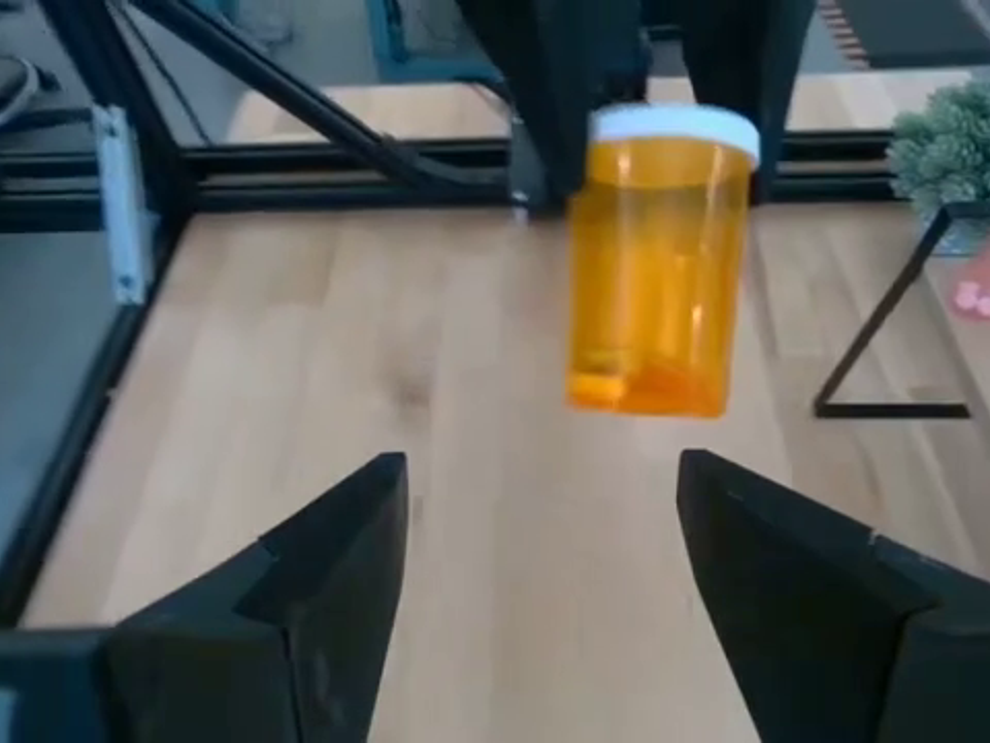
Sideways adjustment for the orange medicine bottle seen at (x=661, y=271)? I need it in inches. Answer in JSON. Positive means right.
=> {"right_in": 1.0}
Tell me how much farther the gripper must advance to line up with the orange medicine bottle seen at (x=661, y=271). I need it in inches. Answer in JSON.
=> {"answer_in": 1.9}
